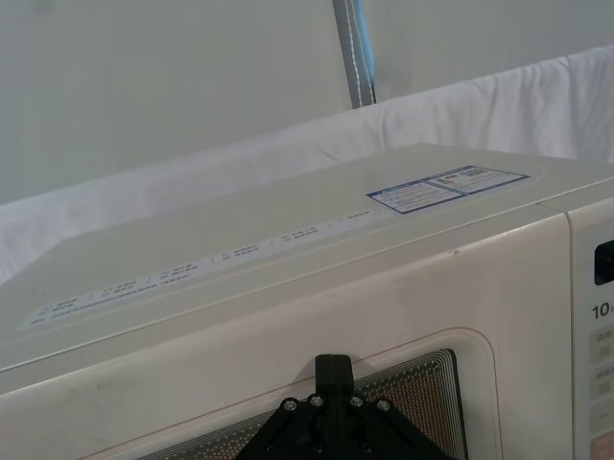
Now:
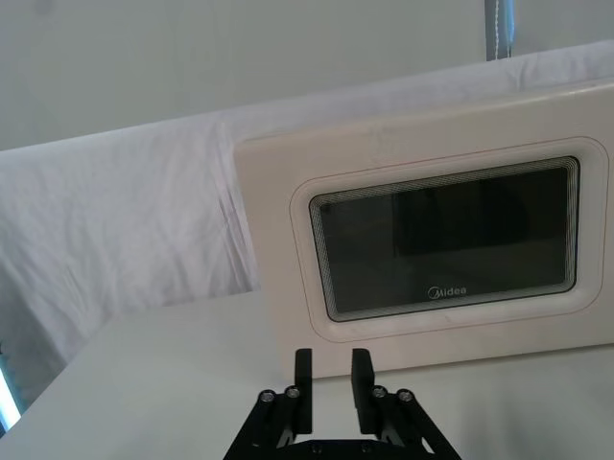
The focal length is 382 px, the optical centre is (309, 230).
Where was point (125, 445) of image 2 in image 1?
out of view
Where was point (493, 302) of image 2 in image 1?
out of view
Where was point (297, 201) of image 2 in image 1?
out of view
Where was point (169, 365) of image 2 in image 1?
out of view
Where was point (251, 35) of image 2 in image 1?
[52, 83]
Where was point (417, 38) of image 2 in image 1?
[269, 76]
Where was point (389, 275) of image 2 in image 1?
out of view
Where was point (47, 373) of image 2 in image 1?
out of view
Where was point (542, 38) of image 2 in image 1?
[403, 70]
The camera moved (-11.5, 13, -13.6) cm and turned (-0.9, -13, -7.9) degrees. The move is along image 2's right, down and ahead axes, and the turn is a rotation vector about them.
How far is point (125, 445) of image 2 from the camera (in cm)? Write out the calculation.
Same point in image 1: out of view, so can't triangulate
Estimated depth ≈ 38.7 cm
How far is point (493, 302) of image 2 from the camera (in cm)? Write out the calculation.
Same point in image 1: out of view, so can't triangulate
Estimated depth ≈ 36.1 cm
